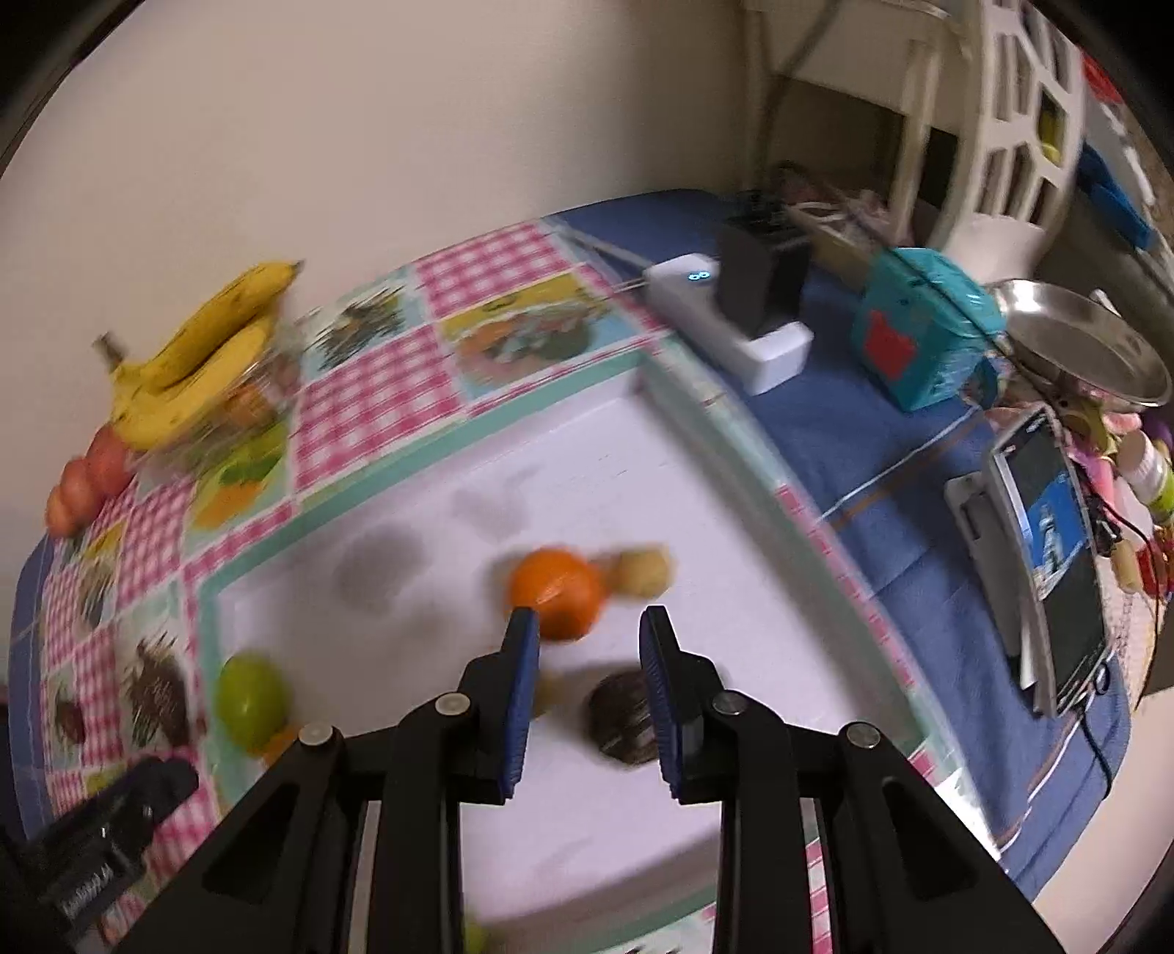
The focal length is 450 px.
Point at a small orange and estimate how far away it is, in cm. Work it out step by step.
Location: (552, 581)
Opposite edges: (517, 565), (594, 620)
Size in the image = √((594 - 517)² + (620 - 565)²) = 95 px
Real size ≈ 3.6 cm
Distance from the camera = focal length × real size / size in the image = 450 × 3.6 / 95 = 17.1 cm
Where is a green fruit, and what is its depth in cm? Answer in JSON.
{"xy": [250, 687], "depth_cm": 15.5}
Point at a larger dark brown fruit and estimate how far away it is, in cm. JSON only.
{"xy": [621, 730], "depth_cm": 13.8}
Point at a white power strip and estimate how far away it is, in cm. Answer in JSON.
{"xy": [682, 286], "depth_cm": 26.3}
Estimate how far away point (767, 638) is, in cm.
17.6
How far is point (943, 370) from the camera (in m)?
0.194
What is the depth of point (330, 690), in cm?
18.2
